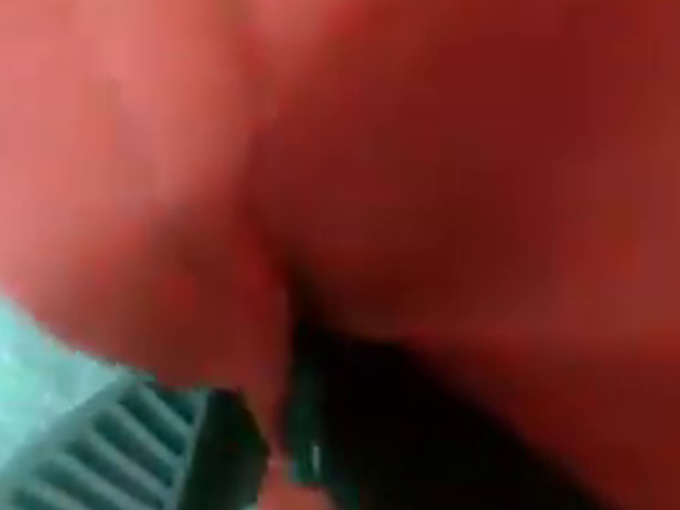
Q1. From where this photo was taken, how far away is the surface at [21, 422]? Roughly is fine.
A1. 16 cm

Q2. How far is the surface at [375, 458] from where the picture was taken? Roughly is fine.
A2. 10 cm

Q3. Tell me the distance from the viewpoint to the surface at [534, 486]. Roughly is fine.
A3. 10 cm

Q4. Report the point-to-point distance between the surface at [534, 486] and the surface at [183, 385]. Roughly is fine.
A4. 4 cm

